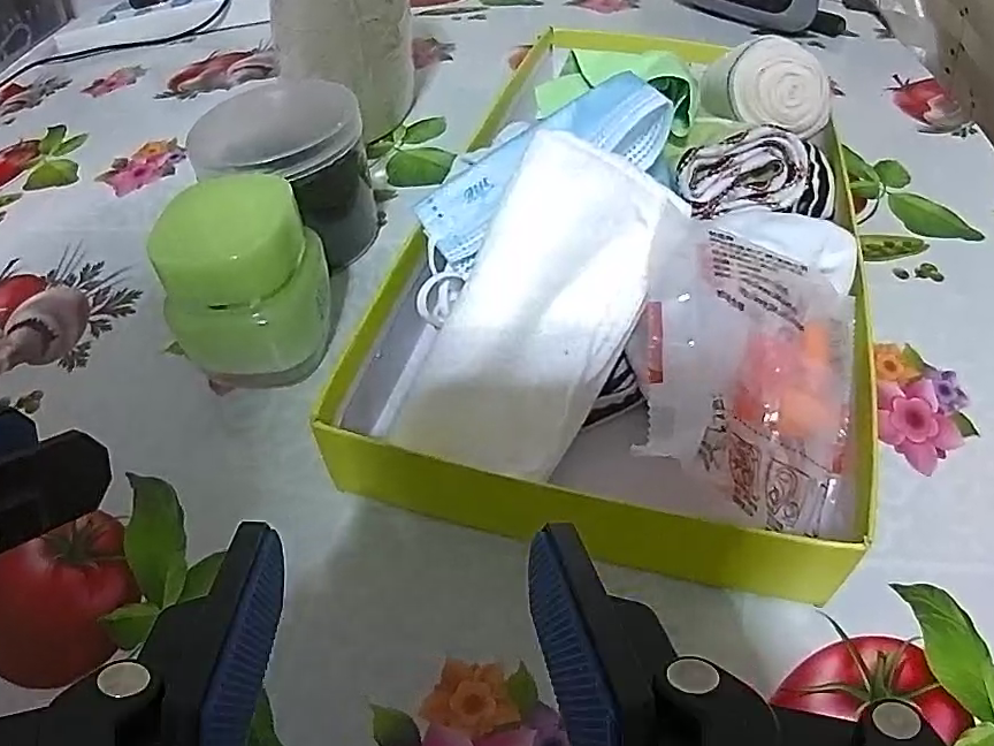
In image terms, which way, right or left, should the gripper shift to go from the green-lidded jar over to the blue face mask?
right
Facing the camera, which way do I nudge the blue face mask so it gets nearer the green-lidded jar, my right or left?
right
Suppose the photo is turned upside down. Does the green-lidded jar end up nearer the bottom than the blue face mask?
no
